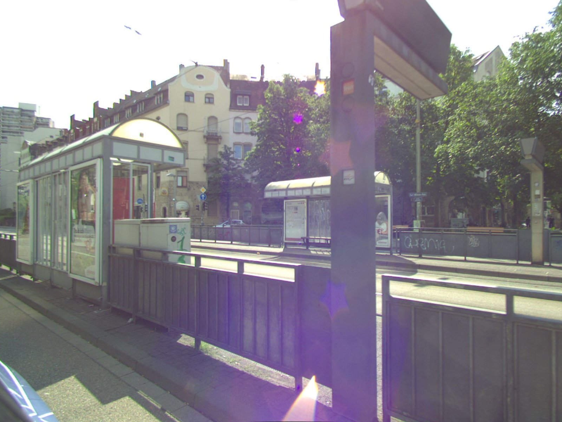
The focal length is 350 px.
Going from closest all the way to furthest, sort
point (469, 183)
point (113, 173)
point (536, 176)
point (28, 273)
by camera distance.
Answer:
1. point (113, 173)
2. point (28, 273)
3. point (536, 176)
4. point (469, 183)

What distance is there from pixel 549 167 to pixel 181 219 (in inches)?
780

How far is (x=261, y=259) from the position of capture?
1281 cm

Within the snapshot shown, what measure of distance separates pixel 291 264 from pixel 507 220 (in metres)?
38.1

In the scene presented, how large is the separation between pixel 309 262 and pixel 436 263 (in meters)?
4.04

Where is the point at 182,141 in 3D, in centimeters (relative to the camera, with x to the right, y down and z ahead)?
(-175, -120, 632)

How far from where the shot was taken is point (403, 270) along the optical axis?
967 centimetres

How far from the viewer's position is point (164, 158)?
606 centimetres

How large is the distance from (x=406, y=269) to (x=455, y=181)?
15.8m

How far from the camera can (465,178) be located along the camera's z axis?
2233 centimetres

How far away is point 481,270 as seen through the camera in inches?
343

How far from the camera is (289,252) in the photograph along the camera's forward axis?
44.1 feet

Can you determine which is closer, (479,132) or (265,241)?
(265,241)

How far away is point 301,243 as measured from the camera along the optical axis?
1518cm

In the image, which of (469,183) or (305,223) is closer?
(305,223)

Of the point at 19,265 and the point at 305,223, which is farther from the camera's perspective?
the point at 305,223

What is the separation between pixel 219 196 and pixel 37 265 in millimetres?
32927

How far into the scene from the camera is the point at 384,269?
1007 centimetres

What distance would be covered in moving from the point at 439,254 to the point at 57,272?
1038cm

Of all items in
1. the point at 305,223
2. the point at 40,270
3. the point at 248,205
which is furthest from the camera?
the point at 248,205

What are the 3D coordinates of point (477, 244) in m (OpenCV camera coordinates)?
(6.02, 1.01, 10.47)

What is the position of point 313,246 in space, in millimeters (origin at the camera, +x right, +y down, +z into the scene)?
(1371, 1459, 14756)

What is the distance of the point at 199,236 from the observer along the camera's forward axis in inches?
811
